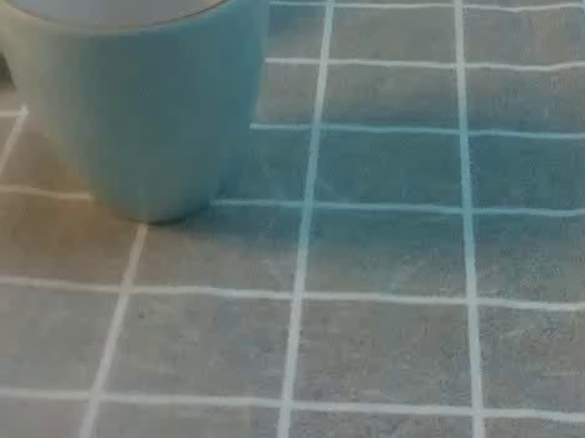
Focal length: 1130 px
distance from camera to point (530, 75)	40 centimetres
camera range to point (457, 272)	32 centimetres
depth of point (107, 115)	30 centimetres
